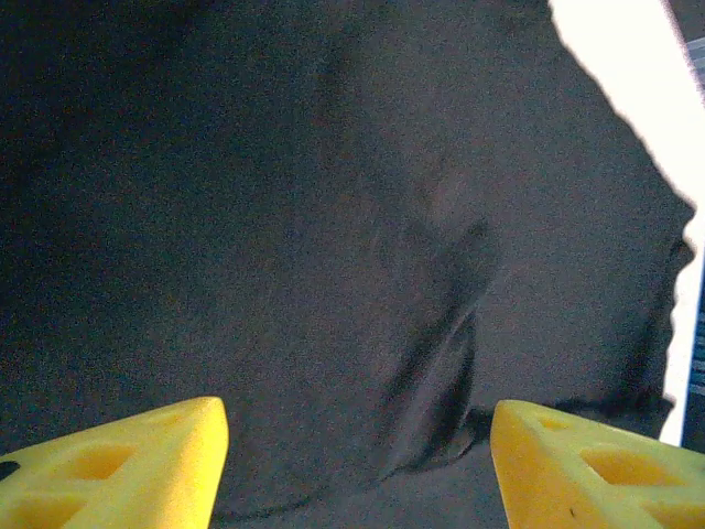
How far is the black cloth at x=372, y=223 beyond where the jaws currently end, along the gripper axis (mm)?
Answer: approximately 115 millimetres
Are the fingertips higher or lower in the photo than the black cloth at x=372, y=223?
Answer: lower
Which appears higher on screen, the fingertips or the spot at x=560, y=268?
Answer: the spot at x=560, y=268
